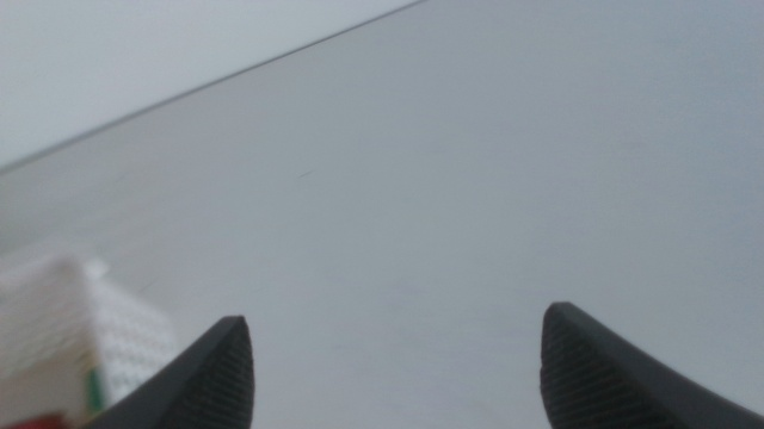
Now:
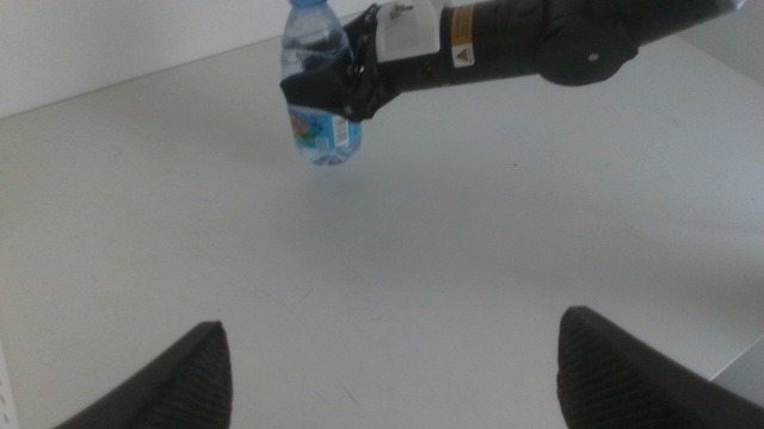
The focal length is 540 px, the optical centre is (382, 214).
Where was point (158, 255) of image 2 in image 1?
[394, 341]
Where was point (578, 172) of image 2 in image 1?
out of view
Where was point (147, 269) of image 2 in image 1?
[384, 362]
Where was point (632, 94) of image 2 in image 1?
out of view
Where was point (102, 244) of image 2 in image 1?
[329, 316]
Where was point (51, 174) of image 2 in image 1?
[259, 199]
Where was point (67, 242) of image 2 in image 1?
[290, 307]
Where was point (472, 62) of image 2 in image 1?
moved
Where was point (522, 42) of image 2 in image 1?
moved
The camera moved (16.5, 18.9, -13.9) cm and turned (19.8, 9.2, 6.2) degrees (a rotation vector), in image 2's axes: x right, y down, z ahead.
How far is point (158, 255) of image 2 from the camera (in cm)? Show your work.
Match in image 1: (394, 341)
Lens distortion: small
Without the rotation = (394, 341) rotated by (-19.8, -9.2, -6.2) degrees = (328, 570)
Shift in y = 570 - 255 = 315 px
Pixels from centre = 570 - 214 = 356 px
Depth = (focal length · move down - pixels from centre · move ahead) / shift = (540 · 18.9 - 356 · (-13.9)) / 315 = (10206 - (-4948.4)) / 315 = 15154.4 / 315 = 48.1 cm
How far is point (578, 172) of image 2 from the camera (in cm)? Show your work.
Match in image 1: out of view, so can't triangulate
Depth ≈ 56.5 cm
